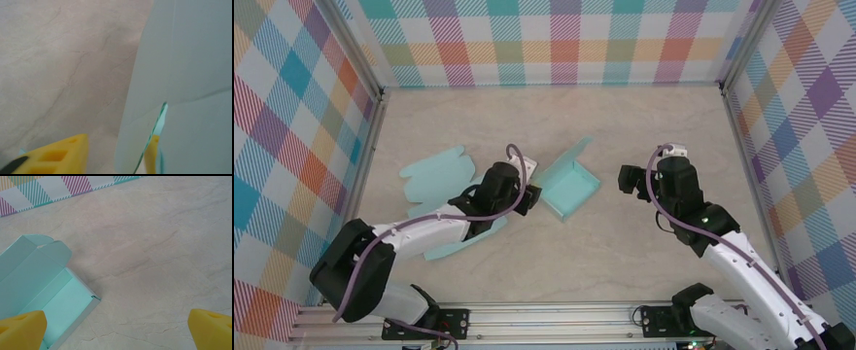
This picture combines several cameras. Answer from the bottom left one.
What side-to-side motion aligns the claw with the box located at (x=36, y=281)?
(A) left by 15.1 centimetres
(B) right by 15.1 centimetres
Answer:
(A) left by 15.1 centimetres
What's the camera depth reading for the box located at (x=36, y=281)?
(A) 81.5 centimetres
(B) 27.2 centimetres
(C) 47.1 centimetres
(D) 15.7 centimetres
Answer:
(B) 27.2 centimetres
